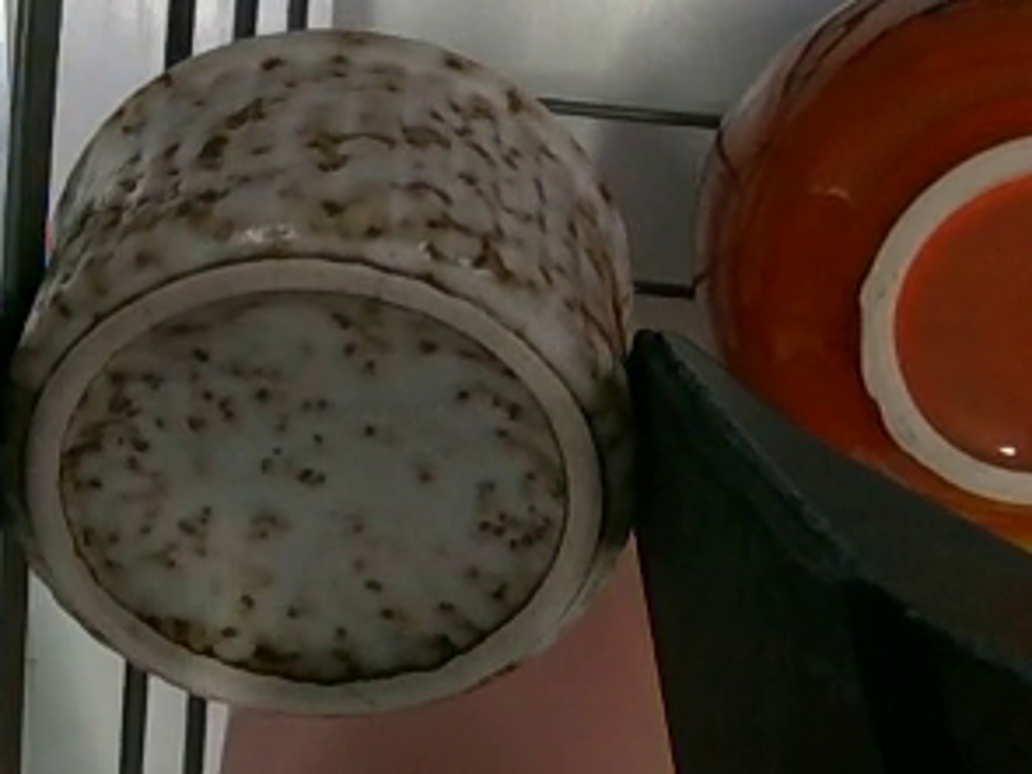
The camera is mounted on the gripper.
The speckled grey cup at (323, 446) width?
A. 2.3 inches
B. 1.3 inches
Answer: A
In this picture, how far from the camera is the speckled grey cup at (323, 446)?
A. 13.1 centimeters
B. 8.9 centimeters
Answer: A
